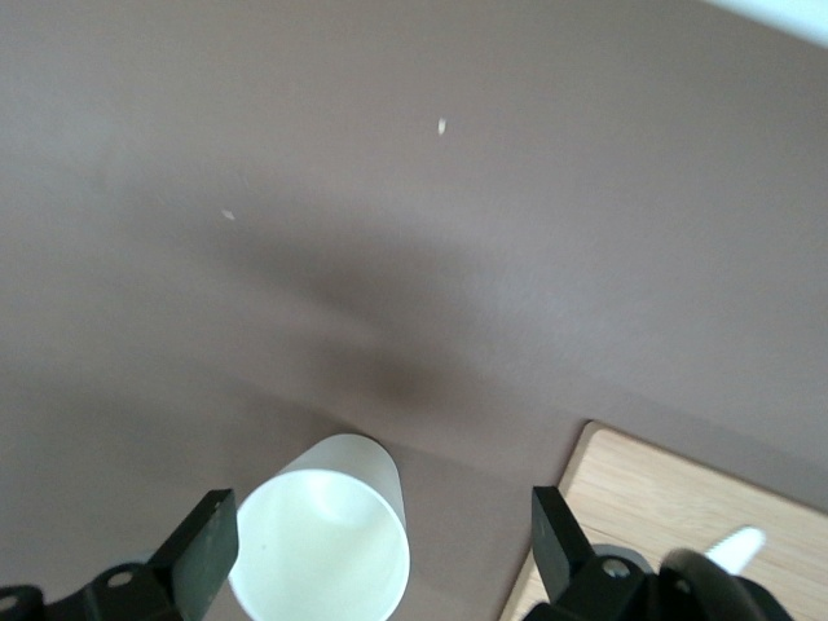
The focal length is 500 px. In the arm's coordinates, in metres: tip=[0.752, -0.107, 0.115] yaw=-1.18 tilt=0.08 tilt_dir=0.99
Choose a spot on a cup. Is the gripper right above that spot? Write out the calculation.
Cup: at (349, 559)
Spot straight below the gripper: (404, 409)
Gap right in the picture ≈ -0.026 m
Gap up in the picture ≈ -0.067 m
Picture right, in the arm's axes = (cos(yaw), sin(yaw)) = (cos(-1.18), sin(-1.18)) = (0.381, -0.925)
Picture up, in the arm's axes = (-sin(yaw), cos(yaw)) = (0.925, 0.381)
Move = gap right × picture right + gap up × picture up = -0.026 × (0.381, -0.925) + (-0.067) × (0.925, 0.381) = (-0.072, -0.001) m
Target = tip + move = (0.752, -0.107) + (-0.072, -0.001) = (0.680, -0.108) m
Distance to move = √((-0.072)² + (-0.001)²) = 0.072 m
Lined up (within 0.02 m)? 0.072 ≥ 0.02, so no
